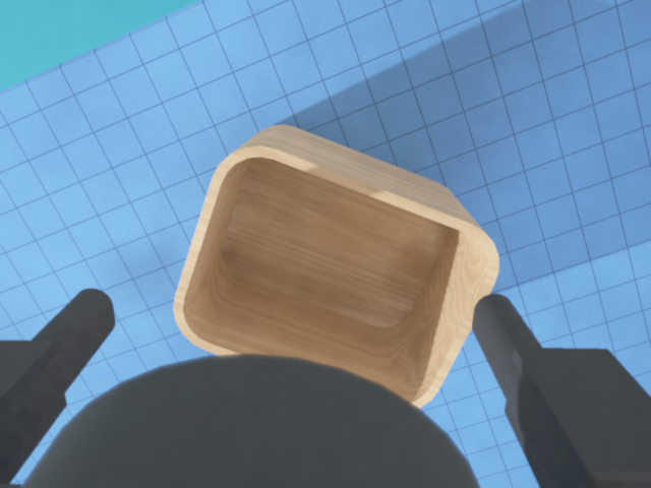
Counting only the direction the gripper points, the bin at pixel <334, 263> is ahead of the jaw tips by 90 mm.
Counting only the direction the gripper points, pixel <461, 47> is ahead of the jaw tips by 96 mm.
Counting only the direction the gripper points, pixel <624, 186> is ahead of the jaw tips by 92 mm.
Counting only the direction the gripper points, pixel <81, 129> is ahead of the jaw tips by 98 mm.
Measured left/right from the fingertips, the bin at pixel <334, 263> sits 12 mm right.
